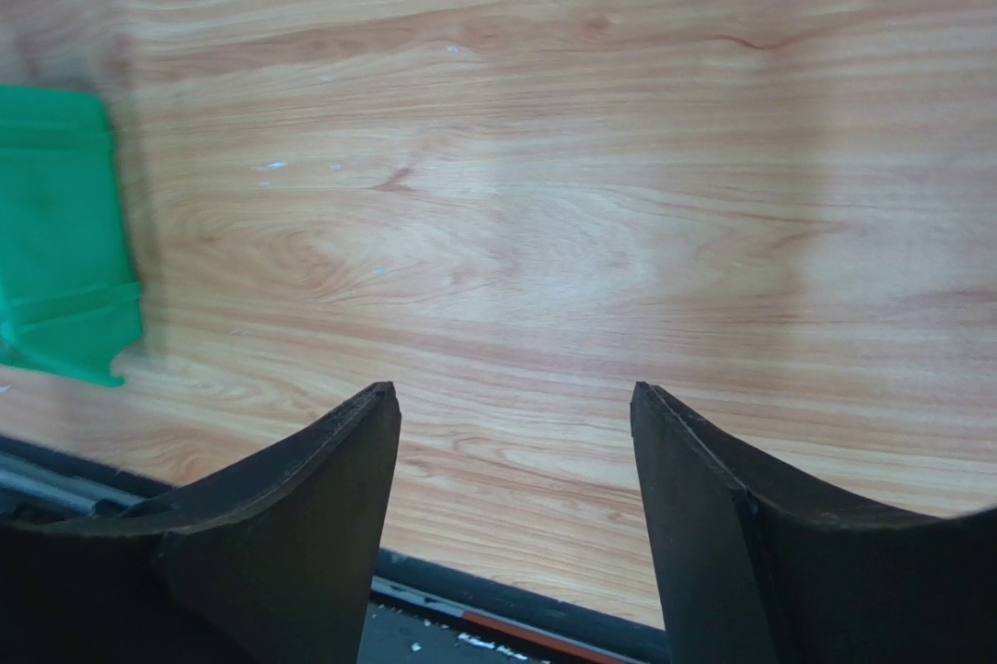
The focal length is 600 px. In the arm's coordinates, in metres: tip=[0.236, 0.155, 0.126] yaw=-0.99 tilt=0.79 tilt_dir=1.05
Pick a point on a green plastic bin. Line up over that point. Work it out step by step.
Green plastic bin: pixel (31, 199)
Going straight down, the gripper lands at: (626, 324)
Offset right in the image ≈ -0.305 m
Offset up in the image ≈ 0.056 m
Image right, in the arm's axes = (cos(yaw), sin(yaw)) = (cos(-0.99), sin(-0.99)) = (0.549, -0.836)
Image up, in the arm's axes = (-sin(yaw), cos(yaw)) = (0.836, 0.549)
Move = offset right · image right + offset up · image up = -0.305 · (0.549, -0.836) + 0.056 · (0.836, 0.549) = (-0.121, 0.286) m
Target = tip + move = (0.236, 0.155) + (-0.121, 0.286) = (0.115, 0.441) m
Length of the move = √((-0.121)² + 0.286²) = 0.311 m
Already lined up (within 0.02 m)? 0.311 ≥ 0.02, so no
